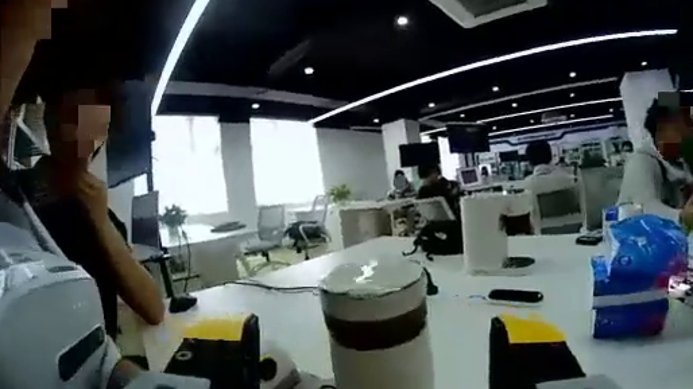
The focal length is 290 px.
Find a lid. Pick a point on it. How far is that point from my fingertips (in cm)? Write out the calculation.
Where the fingertips would meet: pixel (395, 308), depth: about 12.8 cm
Lid: pixel (375, 277), depth: about 14.6 cm
Forward = object depth - fingertip depth = 14.6 - 12.8 = 1.8 cm
Right of the fingertips: about -0.9 cm
Down from the fingertips: about -1.0 cm
Distance = sqrt(forward^2 + right^2 + down^2) = sqrt(1.8^2 + (-0.9)^2 + (-1.0)^2) = 2.2 cm
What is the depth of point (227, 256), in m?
2.67
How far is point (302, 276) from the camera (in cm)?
92.3
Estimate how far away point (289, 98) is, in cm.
508.2
